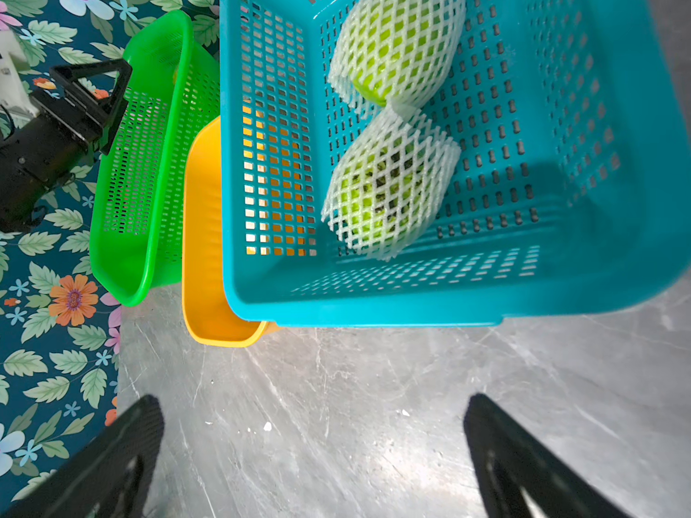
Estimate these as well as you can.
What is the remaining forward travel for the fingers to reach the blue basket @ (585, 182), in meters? 0.096 m.
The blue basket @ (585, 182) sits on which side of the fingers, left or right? Right.
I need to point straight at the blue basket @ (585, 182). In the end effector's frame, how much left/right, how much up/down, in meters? Right by 0.147 m and up by 0.039 m.
